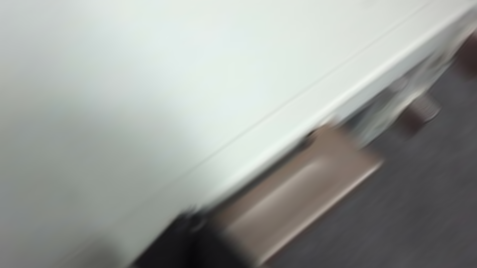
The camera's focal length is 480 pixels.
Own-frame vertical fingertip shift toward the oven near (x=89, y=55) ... up
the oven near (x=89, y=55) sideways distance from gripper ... 4 cm to the left
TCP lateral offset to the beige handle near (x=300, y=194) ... 4 cm to the right
